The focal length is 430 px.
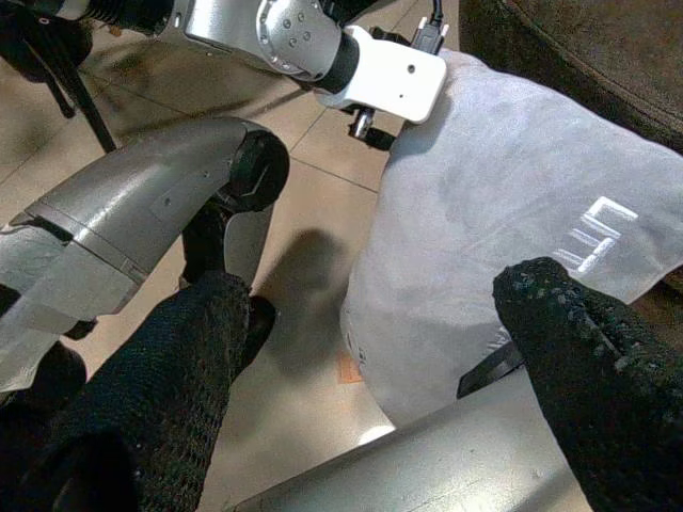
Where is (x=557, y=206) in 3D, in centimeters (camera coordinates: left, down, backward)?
(-13.7, -2.9, -26.7)

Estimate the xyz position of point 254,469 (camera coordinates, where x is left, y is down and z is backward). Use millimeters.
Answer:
(107, 285, -576)

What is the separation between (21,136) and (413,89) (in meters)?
1.002

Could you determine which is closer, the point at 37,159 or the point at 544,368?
the point at 544,368

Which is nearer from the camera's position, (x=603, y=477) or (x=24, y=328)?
(x=603, y=477)

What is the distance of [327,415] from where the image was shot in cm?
59.1

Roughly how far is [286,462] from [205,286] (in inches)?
21.75

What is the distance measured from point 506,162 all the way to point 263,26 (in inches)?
6.81

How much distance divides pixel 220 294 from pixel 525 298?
0.063 metres

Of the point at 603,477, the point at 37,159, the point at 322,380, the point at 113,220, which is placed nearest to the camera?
the point at 603,477

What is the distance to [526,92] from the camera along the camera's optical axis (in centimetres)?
27.7

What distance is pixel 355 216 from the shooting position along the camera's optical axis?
0.728 m

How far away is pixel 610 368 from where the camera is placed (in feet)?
0.215

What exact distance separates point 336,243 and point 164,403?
0.651 meters

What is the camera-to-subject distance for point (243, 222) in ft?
1.469

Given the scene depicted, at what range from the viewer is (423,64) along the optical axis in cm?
29.7

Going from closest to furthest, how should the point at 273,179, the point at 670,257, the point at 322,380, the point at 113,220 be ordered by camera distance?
1. the point at 670,257
2. the point at 113,220
3. the point at 273,179
4. the point at 322,380

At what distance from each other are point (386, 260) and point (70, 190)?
257 mm

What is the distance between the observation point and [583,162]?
0.251 meters

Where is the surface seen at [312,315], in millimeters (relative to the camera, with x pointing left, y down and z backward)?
(37, 95, -671)

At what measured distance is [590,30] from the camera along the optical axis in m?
0.299

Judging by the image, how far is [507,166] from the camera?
280 mm

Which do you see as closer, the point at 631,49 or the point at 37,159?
the point at 631,49
